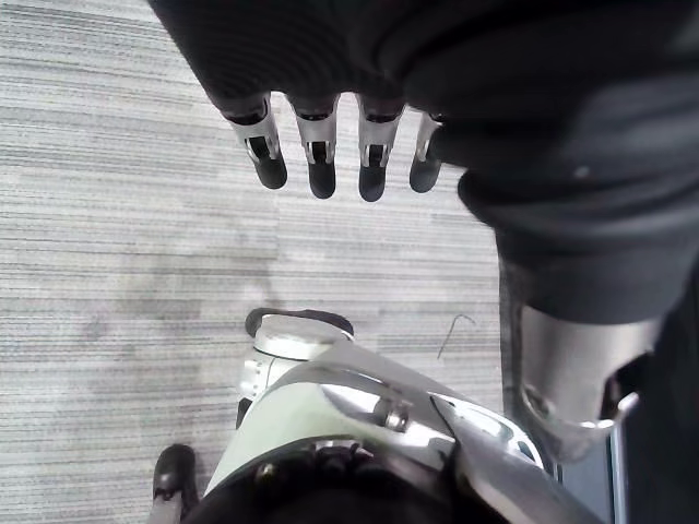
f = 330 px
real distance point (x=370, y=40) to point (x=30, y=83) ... 699 mm.
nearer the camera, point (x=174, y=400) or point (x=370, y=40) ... Point (x=370, y=40).
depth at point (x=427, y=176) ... 172 mm.
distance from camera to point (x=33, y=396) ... 455 mm.
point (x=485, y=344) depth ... 616 mm.
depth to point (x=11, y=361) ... 454 mm.
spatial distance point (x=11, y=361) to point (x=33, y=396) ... 57 mm.
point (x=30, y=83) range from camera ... 487 mm.
